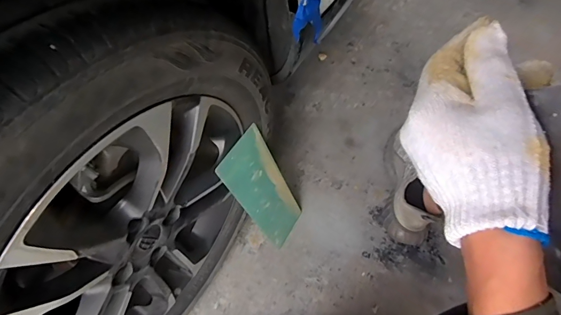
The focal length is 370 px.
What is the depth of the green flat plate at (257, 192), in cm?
70.2
